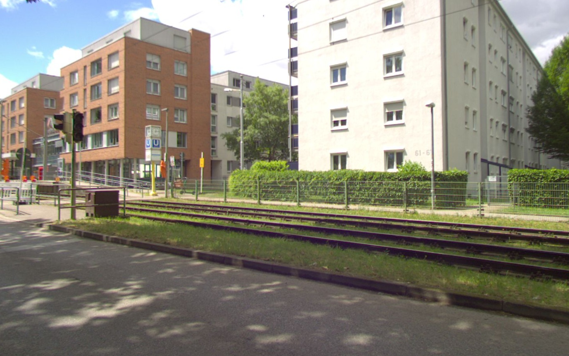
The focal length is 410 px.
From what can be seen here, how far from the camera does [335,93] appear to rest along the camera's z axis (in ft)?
85.2

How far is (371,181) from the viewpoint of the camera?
56.5 ft

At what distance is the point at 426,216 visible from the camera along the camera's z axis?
13.2 metres

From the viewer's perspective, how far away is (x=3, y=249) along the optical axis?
808cm

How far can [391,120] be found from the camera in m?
24.2

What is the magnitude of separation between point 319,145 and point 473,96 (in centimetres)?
1059

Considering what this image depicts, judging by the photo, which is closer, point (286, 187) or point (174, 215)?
point (174, 215)

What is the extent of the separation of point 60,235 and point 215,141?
45.2m

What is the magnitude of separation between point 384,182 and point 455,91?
33.9 ft

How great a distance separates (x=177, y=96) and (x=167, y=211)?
33.9 meters

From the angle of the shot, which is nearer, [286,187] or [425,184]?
[425,184]

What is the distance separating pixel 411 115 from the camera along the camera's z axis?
22833 mm

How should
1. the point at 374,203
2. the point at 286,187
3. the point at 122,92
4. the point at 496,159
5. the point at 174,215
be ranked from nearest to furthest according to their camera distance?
1. the point at 174,215
2. the point at 374,203
3. the point at 286,187
4. the point at 496,159
5. the point at 122,92

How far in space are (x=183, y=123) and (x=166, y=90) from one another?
13.7 feet

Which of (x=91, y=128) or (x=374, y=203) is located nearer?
(x=374, y=203)

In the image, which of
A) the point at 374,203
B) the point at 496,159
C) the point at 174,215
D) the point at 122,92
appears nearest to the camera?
the point at 174,215

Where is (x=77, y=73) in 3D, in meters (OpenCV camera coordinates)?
(-26.43, -12.94, 52.96)

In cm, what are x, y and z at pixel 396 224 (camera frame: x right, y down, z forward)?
(303, 121, 1115)

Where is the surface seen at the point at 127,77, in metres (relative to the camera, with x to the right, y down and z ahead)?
(-16.77, -10.40, 44.06)

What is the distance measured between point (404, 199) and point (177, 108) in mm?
37580

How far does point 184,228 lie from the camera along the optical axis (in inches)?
420

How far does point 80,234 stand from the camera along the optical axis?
379 inches

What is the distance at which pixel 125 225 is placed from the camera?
34.4 feet
